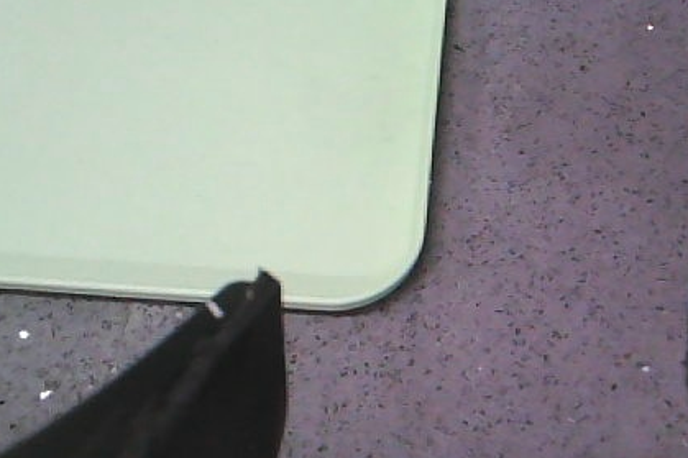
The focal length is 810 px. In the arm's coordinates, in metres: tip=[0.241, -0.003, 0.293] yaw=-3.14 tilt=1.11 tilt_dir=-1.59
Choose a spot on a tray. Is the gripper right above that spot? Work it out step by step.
Tray: pixel (192, 66)
Where the gripper would land: below the picture
Error right in the picture ≈ -0.131 m
Error up in the picture ≈ 0.228 m
Picture right, in the arm's axes = (cos(yaw), sin(yaw)) = (cos(-3.14), sin(-3.14)) = (-1.000, -0.002)
Picture up, in the arm's axes = (-sin(yaw), cos(yaw)) = (0.002, -1.000)
Move = error right * picture right + error up * picture up = -0.131 * (-1.000, -0.002) + 0.228 * (0.002, -1.000) = (0.131, -0.228) m
Goal = tip + move = (0.241, -0.003) + (0.131, -0.228) = (0.372, -0.231) m
Distance to move = sqrt(0.131^2 + (-0.228)^2) = 0.263 m
Lined up (within 0.02 m)? 0.263 >= 0.02, so no
